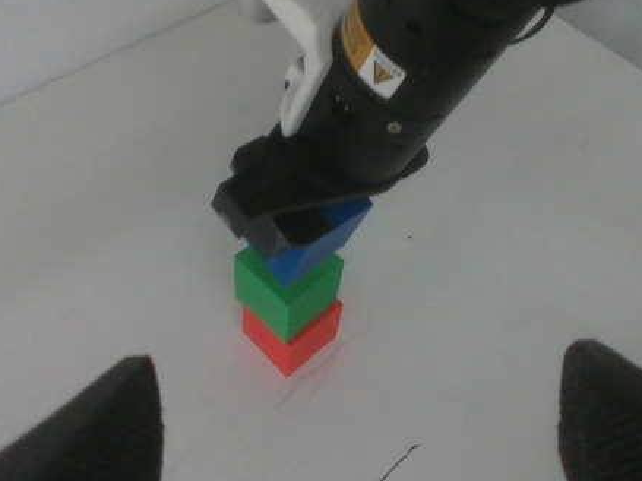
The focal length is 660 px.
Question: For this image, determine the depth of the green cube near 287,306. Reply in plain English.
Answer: The camera is 40.3 cm from the green cube near 287,306.

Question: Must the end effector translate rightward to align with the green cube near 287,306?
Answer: no

